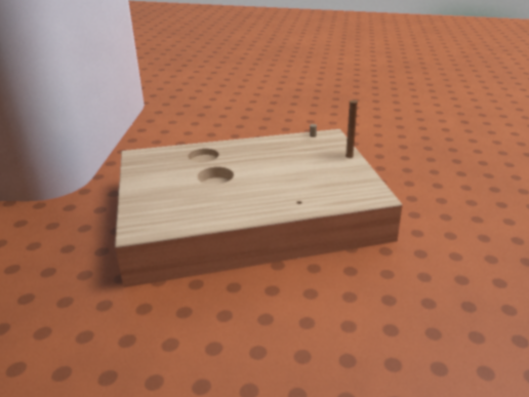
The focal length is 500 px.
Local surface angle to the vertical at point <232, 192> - 90 degrees
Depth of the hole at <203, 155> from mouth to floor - 0.6 cm
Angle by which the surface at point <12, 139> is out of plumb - 0 degrees
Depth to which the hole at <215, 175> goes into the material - 0.9 cm
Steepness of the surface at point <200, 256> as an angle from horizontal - 90 degrees
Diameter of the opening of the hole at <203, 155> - 2.2 cm
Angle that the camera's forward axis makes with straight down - 58 degrees
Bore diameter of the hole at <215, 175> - 2.4 cm
